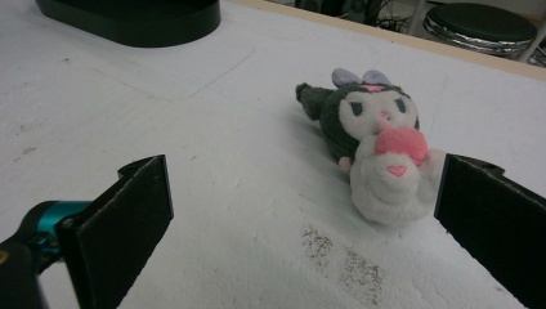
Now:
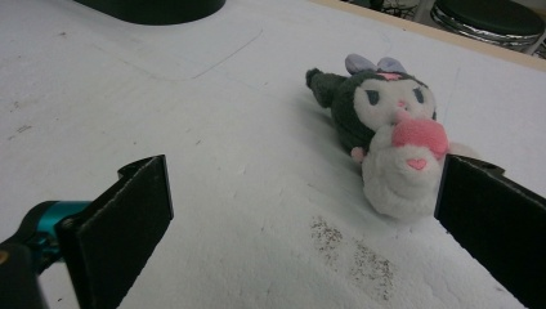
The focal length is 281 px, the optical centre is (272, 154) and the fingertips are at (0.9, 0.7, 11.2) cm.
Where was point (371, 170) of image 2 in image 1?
[357, 178]
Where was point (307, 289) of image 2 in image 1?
[298, 295]
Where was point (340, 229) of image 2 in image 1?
[331, 237]
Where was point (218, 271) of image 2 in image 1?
[212, 280]
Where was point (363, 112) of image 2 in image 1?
[348, 123]
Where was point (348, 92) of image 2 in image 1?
[333, 104]
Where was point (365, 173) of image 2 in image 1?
[352, 181]
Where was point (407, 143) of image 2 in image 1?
[388, 151]
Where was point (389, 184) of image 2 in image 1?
[373, 191]
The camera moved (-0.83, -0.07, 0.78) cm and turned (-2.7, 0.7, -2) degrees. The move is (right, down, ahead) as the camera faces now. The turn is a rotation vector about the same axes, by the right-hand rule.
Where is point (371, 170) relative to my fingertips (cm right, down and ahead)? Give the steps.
In image 1: (357, 178)
Lens distortion: small
With the camera's turn undone = (357, 178) rotated by (2.7, -0.7, 2) degrees = (352, 168)
Shift in x = 352 − 371 = -19 px
Pixels from centre = 352 − 272 = 80 px
Depth = (focal length × move right − pixels from centre × move ahead) / shift = (281 × (-0.83) − 80 × 0.78) / (-19) = (-233.23 − 62.4) / (-19) = -295.63 / (-19) = 15.6 cm
Right of the camera = (x − centre x) × depth / focal length = (371 − 272) × 15.6 / 281 = 5.5 cm
Down from the camera = (y − centre y) × depth / focal length = (170 − 154) × 15.6 / 281 = 0.9 cm
Offset = (right, down, depth) − fingertips = (5.5, 0.9, 15.6) − (0.9, 0.7, 11.2) = (4.6, 0.2, 4.4) cm
Between the fingers? no
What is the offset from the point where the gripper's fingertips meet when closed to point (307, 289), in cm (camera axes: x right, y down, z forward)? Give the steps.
In image 1: (298, 295)
Lens distortion: small
With the camera's turn undone = (298, 295) rotated by (2.7, -0.7, 2) degrees = (289, 279)
Shift in x = 289 − 307 = -18 px
Pixels from centre = 289 − 272 = 17 px
Depth = (focal length × move right − pixels from centre × move ahead) / shift = (281 × (-0.83) − 17 × 0.78) / (-18) = (-233.23 − 13.26) / (-18) = -246.49 / (-18) = 13.7 cm
Right of the camera = (x − centre x) × depth / focal length = (307 − 272) × 13.7 / 281 = 1.7 cm
Down from the camera = (y − centre y) × depth / focal length = (289 − 154) × 13.7 / 281 = 6.6 cm
Offset = (right, down, depth) − fingertips = (1.7, 6.6, 13.7) − (0.9, 0.7, 11.2) = (0.8, 5.9, 2.5) cm
Between the fingers? no
